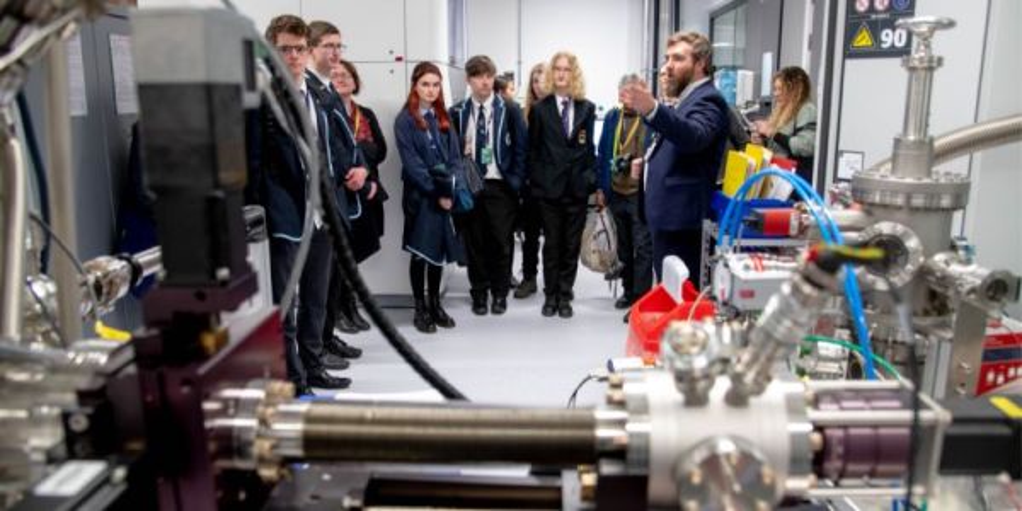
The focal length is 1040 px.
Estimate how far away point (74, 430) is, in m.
1.263
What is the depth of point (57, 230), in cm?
198.8
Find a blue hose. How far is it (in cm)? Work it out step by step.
Location: (826, 237)
Edge pixels: (750, 177), (876, 377)
Size in the image = √((876 − 750)² + (377 − 177)²) = 236 px
True size ≈ 42.4 cm
Depth = focal length × true size ÷ size in the image = 1040 × 42.4 ÷ 236 = 186.8 cm
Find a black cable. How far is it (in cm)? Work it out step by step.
Location: (368, 298)
Edge pixels: (321, 172), (452, 399)
Size in the image = √((452 − 321)² + (399 − 172)²) = 262 px
True size ≈ 40.2 cm
Depth = focal length × true size ÷ size in the image = 1040 × 40.2 ÷ 262 = 159.6 cm
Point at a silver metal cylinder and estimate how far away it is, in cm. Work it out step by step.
Location: (443, 435)
Edge pixels: (273, 431), (624, 435)
Size in the image = √((624 − 273)² + (435 − 431)²) = 351 px
True size ≈ 43.7 cm
Depth = focal length × true size ÷ size in the image = 1040 × 43.7 ÷ 351 = 129.5 cm
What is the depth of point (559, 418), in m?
1.302
